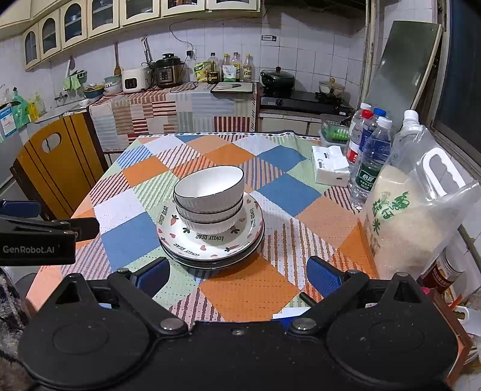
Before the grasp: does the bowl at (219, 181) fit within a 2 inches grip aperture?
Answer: Nope.
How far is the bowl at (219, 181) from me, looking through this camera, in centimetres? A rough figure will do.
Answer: 35 centimetres.
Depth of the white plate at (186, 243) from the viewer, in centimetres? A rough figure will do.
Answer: 37 centimetres.
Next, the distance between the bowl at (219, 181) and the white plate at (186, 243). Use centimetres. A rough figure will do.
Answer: 12 centimetres.
